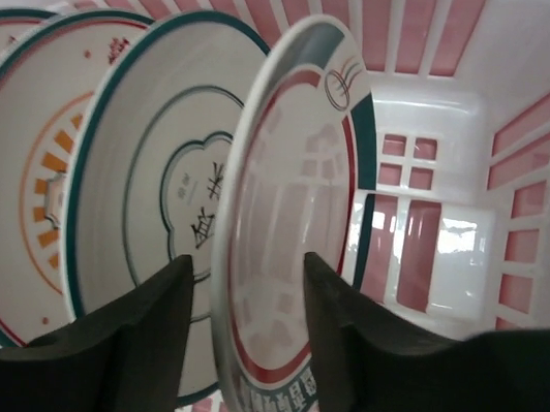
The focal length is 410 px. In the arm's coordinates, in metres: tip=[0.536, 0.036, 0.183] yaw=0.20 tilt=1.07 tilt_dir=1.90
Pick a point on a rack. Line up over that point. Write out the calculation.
Rack: at (426, 21)
Spot straight below the gripper: (248, 262)
Gap right in the image: about 0.077 m
Gap up in the image: about 0.118 m
Image right, in the arm's axes = (cos(yaw), sin(yaw)) = (cos(0.20), sin(0.20)) = (0.980, 0.199)
Image up, in the arm's axes = (-sin(yaw), cos(yaw)) = (-0.199, 0.980)
Move = gap right * image right + gap up * image up = 0.077 * (0.980, 0.199) + 0.118 * (-0.199, 0.980) = (0.052, 0.131) m
Goal = tip + move = (0.536, 0.036) + (0.052, 0.131) = (0.588, 0.167) m
Distance to move = sqrt(0.052^2 + 0.131^2) = 0.141 m
Lined up before the move (within 0.02 m)? 0.141 >= 0.02, so no
